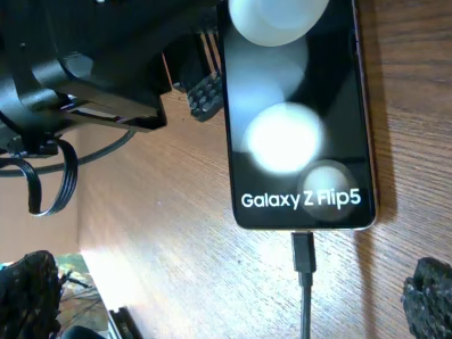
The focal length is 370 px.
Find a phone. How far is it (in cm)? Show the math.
Location: (298, 131)
Endpoints: (224, 91), (363, 80)
Size in pixels = √((363 − 224)² + (91 − 80)²) = 139 px
Physical size ≈ 6.8 cm
Depth = focal length × physical size / size in pixels = 370 × 6.8 / 139 = 18.1 cm
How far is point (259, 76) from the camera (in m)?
0.181
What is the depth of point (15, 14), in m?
0.113
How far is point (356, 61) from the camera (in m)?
0.161
